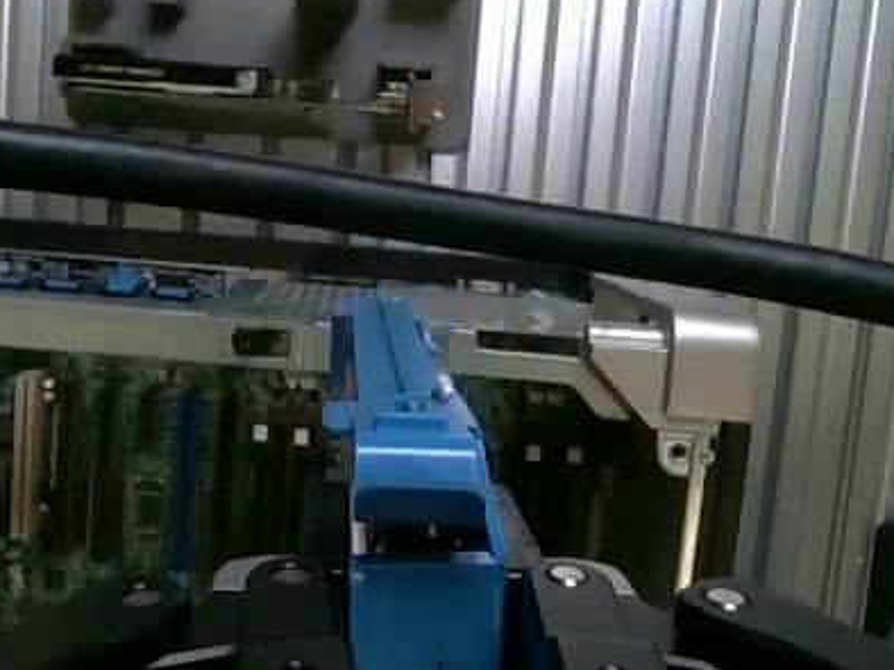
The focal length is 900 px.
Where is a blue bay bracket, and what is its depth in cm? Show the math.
Position in the image: (423, 596)
Endpoints: (354, 530), (498, 513)
Apparent size = sqrt((498 - 354)^2 + (530 - 513)^2) = 145 px
Actual size: about 1.9 cm
Depth = focal length * actual size / apparent size = 900 * 1.9 / 145 = 11.8 cm
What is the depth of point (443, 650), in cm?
11.4
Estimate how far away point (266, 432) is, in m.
0.456
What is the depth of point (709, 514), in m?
0.306
